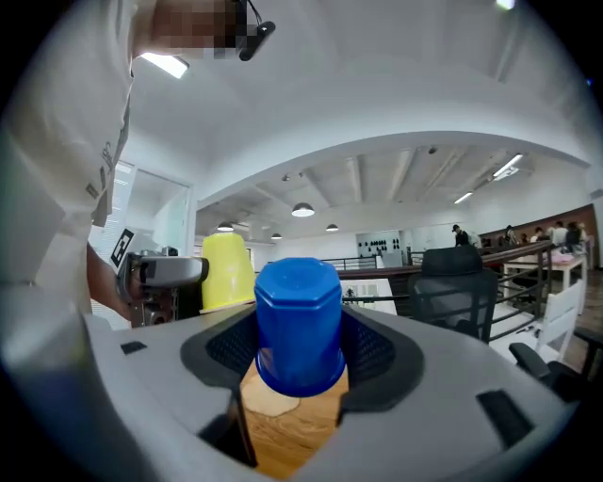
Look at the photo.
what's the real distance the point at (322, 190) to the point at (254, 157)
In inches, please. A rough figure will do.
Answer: around 159 in
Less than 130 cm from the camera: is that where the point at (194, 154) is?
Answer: no
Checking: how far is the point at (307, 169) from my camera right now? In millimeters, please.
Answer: around 3955 mm
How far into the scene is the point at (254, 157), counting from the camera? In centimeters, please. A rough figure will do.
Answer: around 163 cm
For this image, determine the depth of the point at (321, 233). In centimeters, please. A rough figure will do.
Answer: around 709 cm
